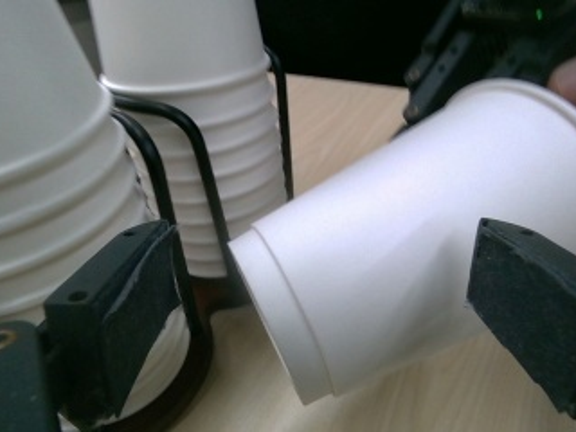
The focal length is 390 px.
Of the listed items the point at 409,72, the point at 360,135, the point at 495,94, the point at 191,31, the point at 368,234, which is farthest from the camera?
the point at 360,135

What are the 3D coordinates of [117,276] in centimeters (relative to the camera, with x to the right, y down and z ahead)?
(-3.3, 1.2, 7.4)

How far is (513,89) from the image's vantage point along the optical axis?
130mm

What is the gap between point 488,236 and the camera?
0.278 ft

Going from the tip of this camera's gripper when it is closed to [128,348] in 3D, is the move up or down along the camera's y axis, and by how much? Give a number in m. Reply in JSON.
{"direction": "down", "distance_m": 0.018}

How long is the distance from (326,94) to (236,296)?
356 millimetres

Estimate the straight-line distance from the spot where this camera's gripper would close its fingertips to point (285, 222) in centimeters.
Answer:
1.2

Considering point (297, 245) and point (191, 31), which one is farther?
point (191, 31)

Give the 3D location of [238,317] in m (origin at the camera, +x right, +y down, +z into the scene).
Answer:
(-0.030, 0.061, 0.236)

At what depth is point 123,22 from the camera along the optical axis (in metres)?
0.167

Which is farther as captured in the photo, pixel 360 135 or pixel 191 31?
pixel 360 135

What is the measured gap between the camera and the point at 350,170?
13.2cm

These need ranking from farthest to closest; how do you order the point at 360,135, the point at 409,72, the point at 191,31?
the point at 360,135, the point at 409,72, the point at 191,31

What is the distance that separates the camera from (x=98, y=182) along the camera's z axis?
0.126 m

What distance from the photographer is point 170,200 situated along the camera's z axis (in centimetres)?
16.7

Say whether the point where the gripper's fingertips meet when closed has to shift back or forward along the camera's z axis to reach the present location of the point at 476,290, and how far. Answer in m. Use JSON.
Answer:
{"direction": "back", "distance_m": 0.023}

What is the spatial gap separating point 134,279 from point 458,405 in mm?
174

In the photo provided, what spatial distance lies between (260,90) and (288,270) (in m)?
0.123

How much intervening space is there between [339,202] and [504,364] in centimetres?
15.0

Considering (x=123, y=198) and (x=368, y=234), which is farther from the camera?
(x=123, y=198)

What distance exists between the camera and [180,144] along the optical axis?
0.186 metres

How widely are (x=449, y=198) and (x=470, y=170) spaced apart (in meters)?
0.012

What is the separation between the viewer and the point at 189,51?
0.557ft

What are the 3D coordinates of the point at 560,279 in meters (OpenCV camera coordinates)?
(0.048, 0.011, 0.068)

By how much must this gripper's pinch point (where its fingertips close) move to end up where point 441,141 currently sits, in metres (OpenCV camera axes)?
(0.041, -0.031, 0.011)

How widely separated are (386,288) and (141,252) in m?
0.066

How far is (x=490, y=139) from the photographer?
0.120m
